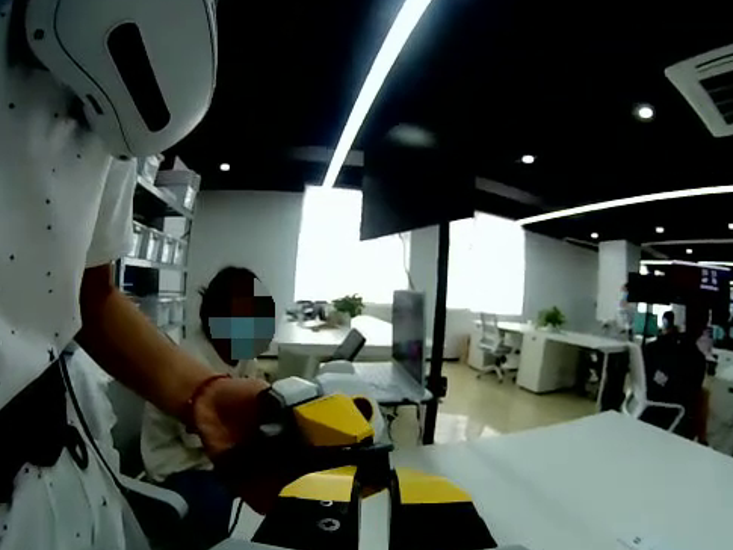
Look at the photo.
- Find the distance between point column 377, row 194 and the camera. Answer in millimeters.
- 1078 millimeters
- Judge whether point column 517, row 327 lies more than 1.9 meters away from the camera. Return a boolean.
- true
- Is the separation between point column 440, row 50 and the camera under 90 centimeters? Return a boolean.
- false
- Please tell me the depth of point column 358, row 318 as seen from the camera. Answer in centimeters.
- 349.3 centimeters
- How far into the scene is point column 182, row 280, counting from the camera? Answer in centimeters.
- 277.6 centimeters
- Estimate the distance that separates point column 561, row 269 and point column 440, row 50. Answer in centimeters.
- 468.0 centimeters
